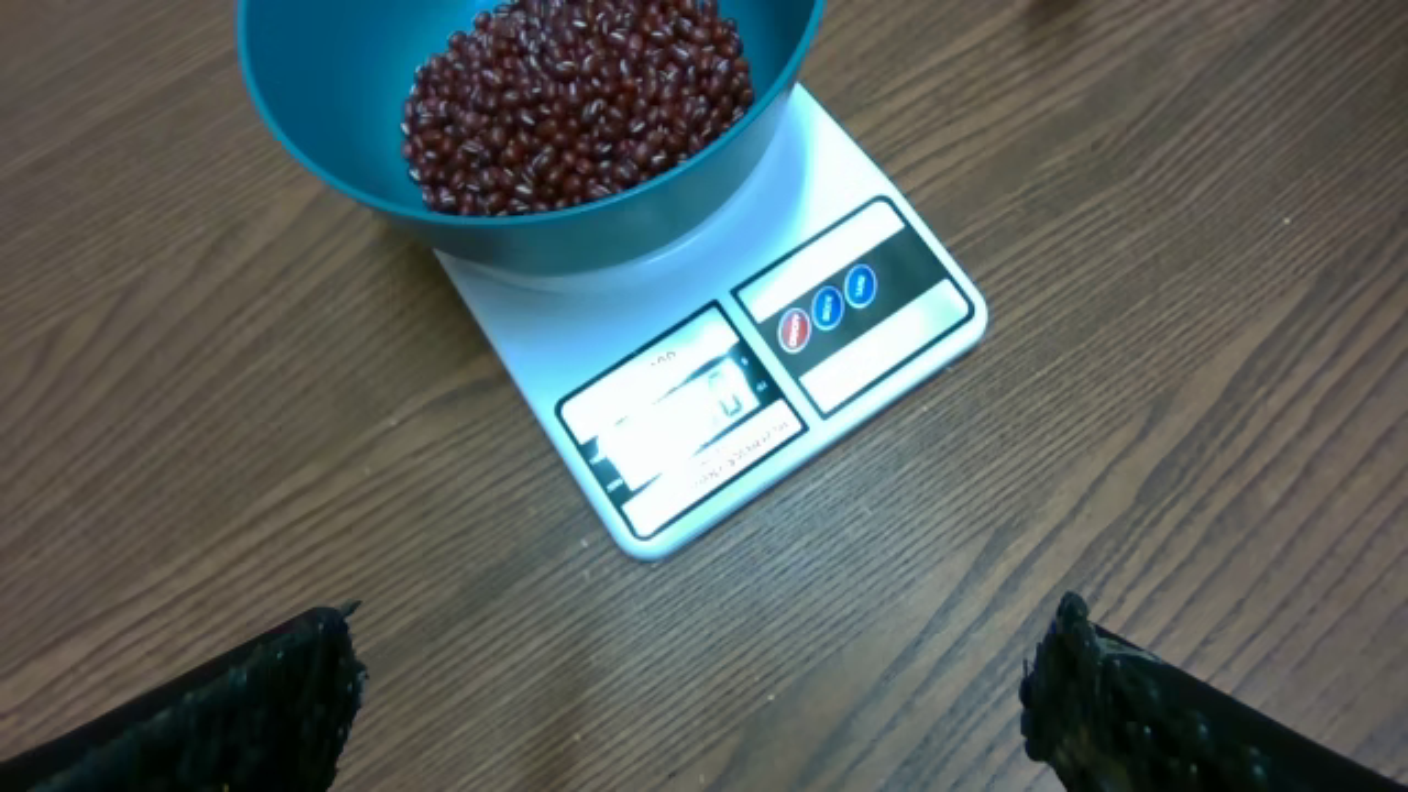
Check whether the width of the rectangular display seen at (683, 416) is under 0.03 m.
No
